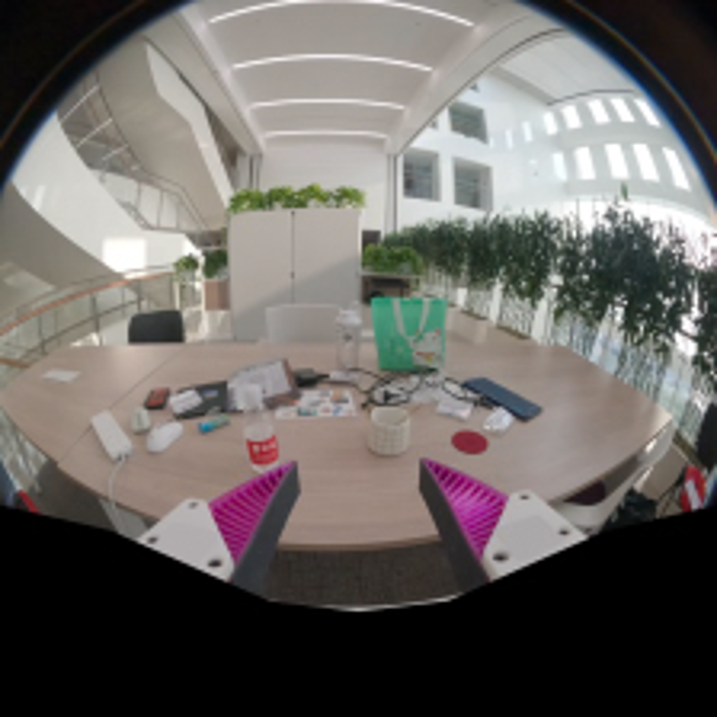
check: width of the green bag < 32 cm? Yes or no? yes
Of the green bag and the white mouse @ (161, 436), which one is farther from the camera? the green bag
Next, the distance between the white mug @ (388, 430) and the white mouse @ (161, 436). 50.0 cm
